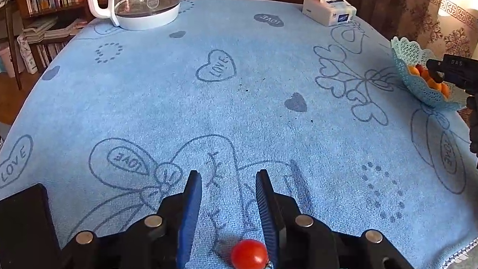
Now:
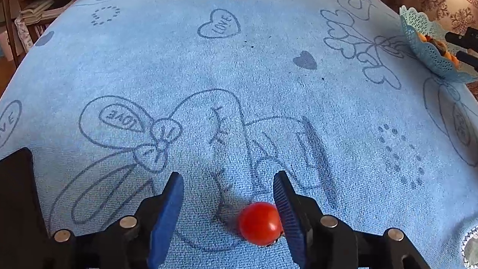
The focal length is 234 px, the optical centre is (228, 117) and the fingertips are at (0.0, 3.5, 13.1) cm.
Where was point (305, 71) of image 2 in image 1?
[295, 114]
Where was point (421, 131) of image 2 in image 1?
[405, 166]
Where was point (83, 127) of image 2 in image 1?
[93, 167]
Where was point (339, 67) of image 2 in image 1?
[328, 107]
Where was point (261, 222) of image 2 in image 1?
[249, 255]
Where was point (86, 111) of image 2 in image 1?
[95, 152]
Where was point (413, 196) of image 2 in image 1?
[391, 229]
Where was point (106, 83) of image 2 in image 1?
[112, 125]
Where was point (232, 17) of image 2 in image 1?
[229, 58]
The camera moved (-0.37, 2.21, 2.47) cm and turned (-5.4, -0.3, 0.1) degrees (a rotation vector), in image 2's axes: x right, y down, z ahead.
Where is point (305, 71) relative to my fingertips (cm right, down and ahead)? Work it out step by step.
Match in image 1: (295, 114)
Lens distortion: too large to triangulate
Depth by eye: about 25.0 cm
Right of the camera: about 8.6 cm
Down from the camera: about -5.2 cm
Offset = (right, down, depth) - fingertips = (8.6, -5.2, 25.0) - (0.0, 3.5, 13.1) = (8.6, -8.7, 11.9) cm
Would closing now pinch that exact spot? no
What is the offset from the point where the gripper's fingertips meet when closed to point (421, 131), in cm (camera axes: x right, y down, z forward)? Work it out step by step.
Match in image 1: (405, 166)
Lens distortion: too large to triangulate
Depth by eye: about 20.0 cm
Right of the camera: about 22.2 cm
Down from the camera: about 1.7 cm
Offset = (right, down, depth) - fingertips = (22.2, 1.7, 20.0) - (0.0, 3.5, 13.1) = (22.2, -1.8, 6.9) cm
Would closing now pinch that exact spot? no
